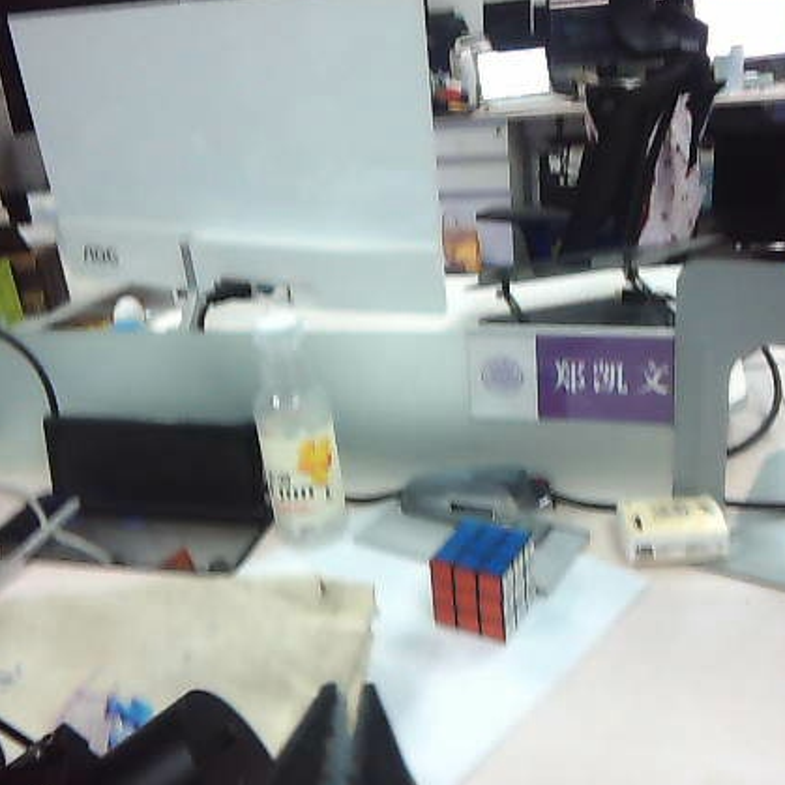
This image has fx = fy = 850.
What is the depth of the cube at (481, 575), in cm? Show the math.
Physical size ≈ 7.8 cm
Edge pixels: (467, 630), (496, 525)
Size in pixels = √((496 - 467)² + (630 - 525)²) = 109 px
Depth = focal length · physical size / size in pixels = 850 · 7.8 / 109 = 60.8 cm
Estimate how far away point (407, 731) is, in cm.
54.2
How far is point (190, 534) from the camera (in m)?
0.782
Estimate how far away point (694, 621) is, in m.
0.619
